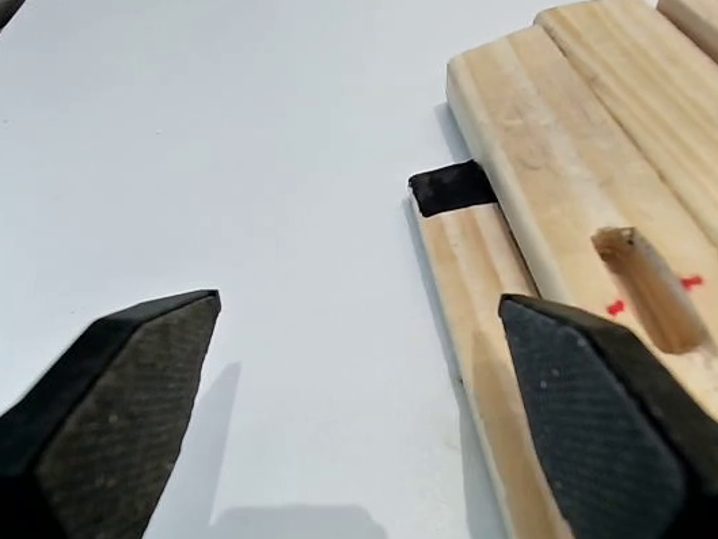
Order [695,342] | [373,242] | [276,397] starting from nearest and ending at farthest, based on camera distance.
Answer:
[695,342] → [276,397] → [373,242]

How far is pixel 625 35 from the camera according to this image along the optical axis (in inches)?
5.42

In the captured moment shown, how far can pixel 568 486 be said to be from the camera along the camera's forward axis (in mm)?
68

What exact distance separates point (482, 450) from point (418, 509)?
2.1 centimetres

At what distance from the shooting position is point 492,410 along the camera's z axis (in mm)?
99

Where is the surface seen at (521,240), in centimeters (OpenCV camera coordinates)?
(4.6, -0.8, 11.5)

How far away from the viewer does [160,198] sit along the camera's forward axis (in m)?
0.18

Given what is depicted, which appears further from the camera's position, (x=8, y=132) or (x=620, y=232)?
(x=8, y=132)

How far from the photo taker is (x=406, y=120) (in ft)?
0.57

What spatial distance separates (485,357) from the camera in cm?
10.7

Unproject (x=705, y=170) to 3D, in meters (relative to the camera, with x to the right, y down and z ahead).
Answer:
(0.088, -0.025, 0.105)

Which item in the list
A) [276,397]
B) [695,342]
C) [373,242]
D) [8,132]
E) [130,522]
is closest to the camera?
[130,522]

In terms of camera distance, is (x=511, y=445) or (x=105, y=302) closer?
(x=511, y=445)

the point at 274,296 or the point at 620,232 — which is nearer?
the point at 620,232

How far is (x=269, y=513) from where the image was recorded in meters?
0.10

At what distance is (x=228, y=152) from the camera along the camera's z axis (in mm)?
189

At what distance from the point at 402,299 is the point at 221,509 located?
77mm

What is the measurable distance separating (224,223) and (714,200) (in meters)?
0.15

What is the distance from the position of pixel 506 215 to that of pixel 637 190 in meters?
0.03

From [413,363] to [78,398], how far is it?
8.2 centimetres

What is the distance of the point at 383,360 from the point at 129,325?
0.07 metres

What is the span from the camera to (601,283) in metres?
0.10

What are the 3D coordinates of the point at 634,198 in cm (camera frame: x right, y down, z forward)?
(7.0, -1.8, 10.6)
